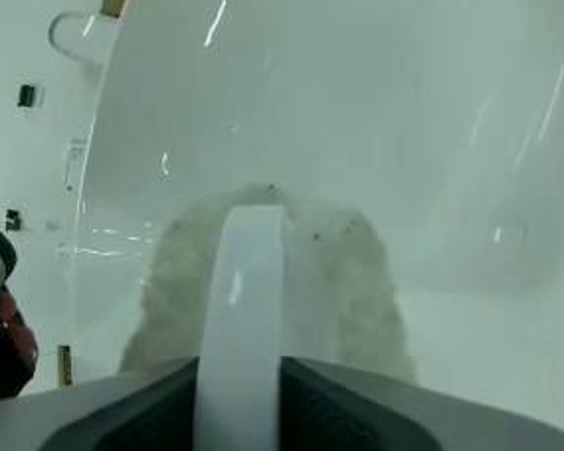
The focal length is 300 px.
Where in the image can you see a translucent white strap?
[248, 325]

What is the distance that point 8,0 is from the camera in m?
1.29

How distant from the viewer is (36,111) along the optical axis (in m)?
1.78

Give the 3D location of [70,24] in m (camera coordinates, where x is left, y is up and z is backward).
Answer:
(1.450, 1.400, -1.522)

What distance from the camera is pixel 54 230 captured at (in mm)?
2255

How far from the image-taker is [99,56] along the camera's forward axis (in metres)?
1.69

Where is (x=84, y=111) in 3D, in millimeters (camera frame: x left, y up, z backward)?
(1576, 909, -1994)

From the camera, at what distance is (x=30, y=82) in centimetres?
165.9

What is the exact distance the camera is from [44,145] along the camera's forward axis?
192.5 cm

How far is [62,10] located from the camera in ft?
5.08

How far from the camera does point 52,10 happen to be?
59.38 inches
